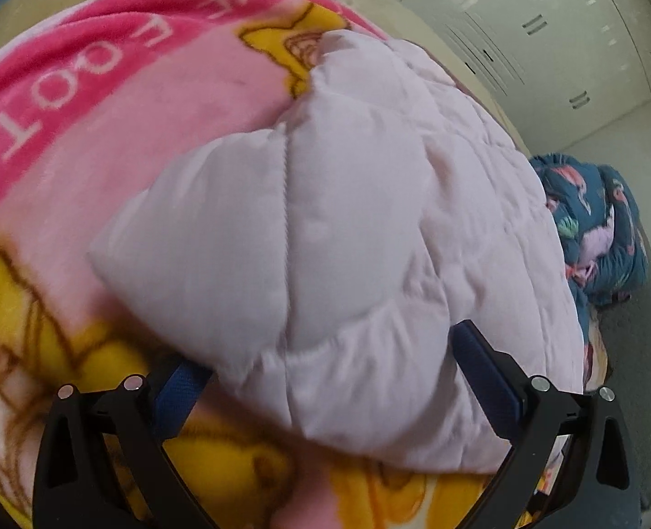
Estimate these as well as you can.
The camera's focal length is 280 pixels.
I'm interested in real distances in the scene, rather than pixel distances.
Question: Next, the distance between pixel x=220, y=249 and pixel x=214, y=323.
Answer: 0.8 inches.

Question: What is the depth value of pixel x=186, y=65?
Answer: 5.5 inches.

Question: What is the distance between the camera and pixel x=323, y=20?
Answer: 8.8 inches.

